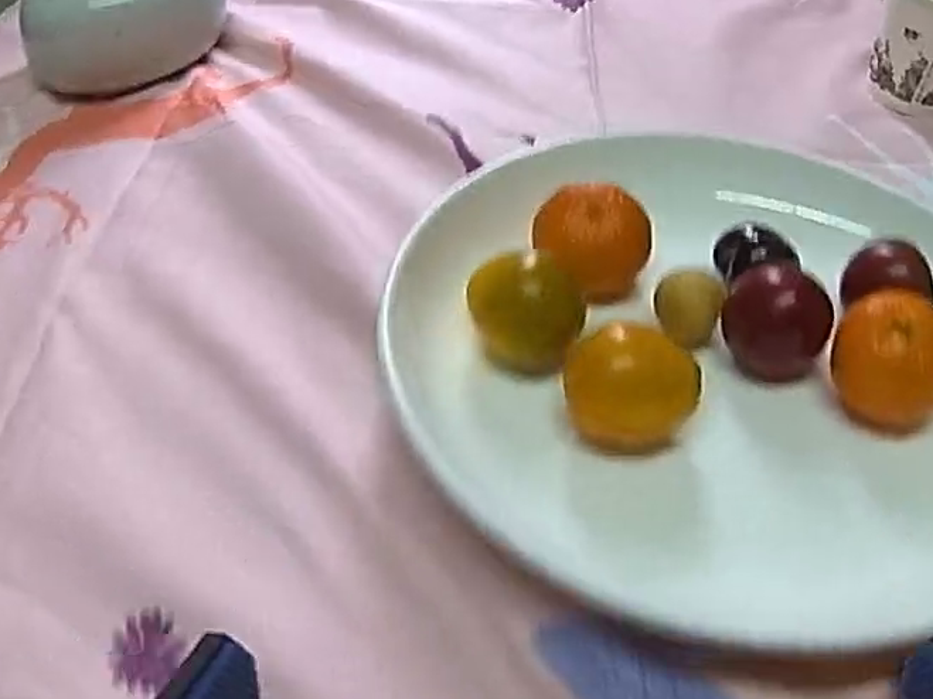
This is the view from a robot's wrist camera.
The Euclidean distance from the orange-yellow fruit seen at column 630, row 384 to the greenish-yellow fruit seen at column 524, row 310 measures 44 mm.
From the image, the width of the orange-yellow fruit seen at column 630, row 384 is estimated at 44 mm.
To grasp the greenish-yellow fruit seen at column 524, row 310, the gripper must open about 36 mm.
